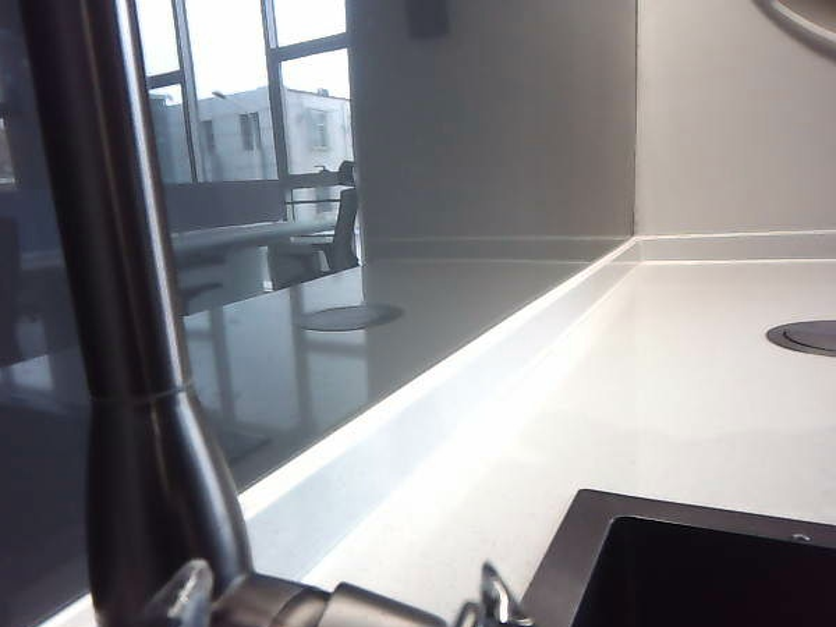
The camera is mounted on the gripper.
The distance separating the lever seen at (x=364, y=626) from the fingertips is 5 centimetres.
